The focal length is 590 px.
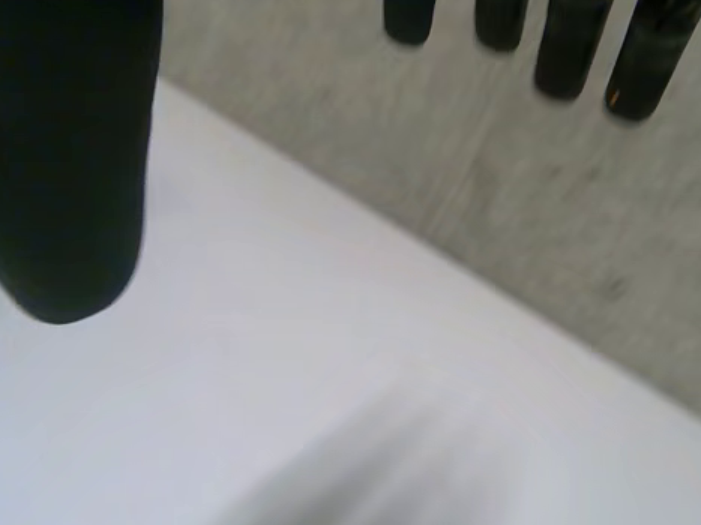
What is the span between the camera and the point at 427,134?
692mm

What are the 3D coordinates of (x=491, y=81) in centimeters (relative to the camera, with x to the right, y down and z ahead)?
(15.7, -20.2, 64.0)

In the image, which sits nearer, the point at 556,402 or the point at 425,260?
the point at 556,402

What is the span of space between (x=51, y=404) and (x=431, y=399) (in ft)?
0.827

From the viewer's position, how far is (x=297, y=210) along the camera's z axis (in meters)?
0.666

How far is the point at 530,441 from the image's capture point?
0.448m

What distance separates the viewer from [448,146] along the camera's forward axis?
2.232 feet

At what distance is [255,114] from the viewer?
2.692ft

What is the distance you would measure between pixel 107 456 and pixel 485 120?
499 millimetres

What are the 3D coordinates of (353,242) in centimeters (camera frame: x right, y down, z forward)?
(0.4, -2.2, 64.3)

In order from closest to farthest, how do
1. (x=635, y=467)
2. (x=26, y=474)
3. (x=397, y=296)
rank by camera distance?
(x=26, y=474) < (x=635, y=467) < (x=397, y=296)

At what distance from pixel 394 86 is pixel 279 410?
44.6cm

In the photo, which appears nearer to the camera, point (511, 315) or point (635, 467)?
point (635, 467)

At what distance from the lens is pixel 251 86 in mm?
818

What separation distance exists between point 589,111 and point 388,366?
346 millimetres

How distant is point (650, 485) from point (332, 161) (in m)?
0.509

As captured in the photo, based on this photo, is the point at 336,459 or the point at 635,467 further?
the point at 635,467

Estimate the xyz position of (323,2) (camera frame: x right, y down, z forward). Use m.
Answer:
(-0.034, -0.331, 0.736)

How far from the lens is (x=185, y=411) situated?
37.6 centimetres

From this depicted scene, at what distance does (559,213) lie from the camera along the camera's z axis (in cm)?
62.5

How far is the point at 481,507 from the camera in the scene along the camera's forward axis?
38.2 cm

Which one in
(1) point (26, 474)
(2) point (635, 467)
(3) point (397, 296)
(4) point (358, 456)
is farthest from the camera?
(3) point (397, 296)

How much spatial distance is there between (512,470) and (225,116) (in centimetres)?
63.1
